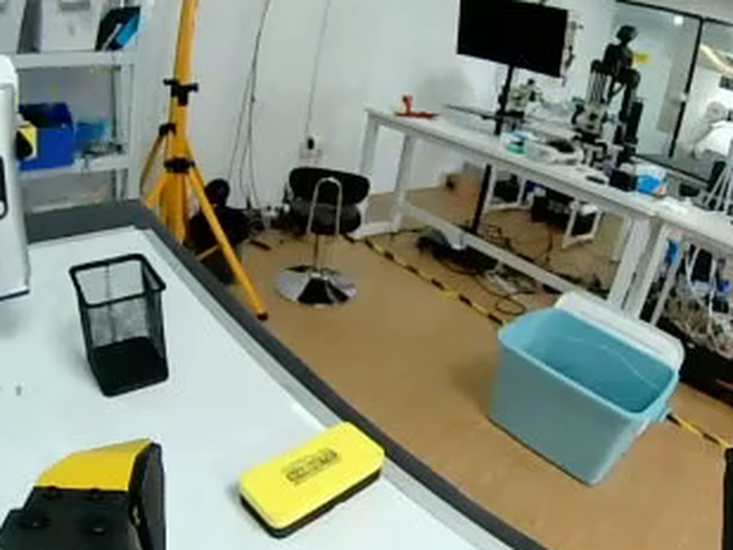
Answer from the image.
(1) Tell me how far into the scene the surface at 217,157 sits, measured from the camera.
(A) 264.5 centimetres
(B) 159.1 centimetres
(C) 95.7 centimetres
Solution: (A)
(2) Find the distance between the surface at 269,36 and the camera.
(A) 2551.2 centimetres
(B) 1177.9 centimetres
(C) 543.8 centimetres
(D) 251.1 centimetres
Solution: (D)
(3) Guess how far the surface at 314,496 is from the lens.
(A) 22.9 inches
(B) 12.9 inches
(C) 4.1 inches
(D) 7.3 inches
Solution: (B)
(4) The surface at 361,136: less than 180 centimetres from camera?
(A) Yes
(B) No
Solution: (B)
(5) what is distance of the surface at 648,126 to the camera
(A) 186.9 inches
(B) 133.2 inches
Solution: (A)
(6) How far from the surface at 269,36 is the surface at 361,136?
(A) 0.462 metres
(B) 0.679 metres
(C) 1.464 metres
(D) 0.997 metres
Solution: (D)
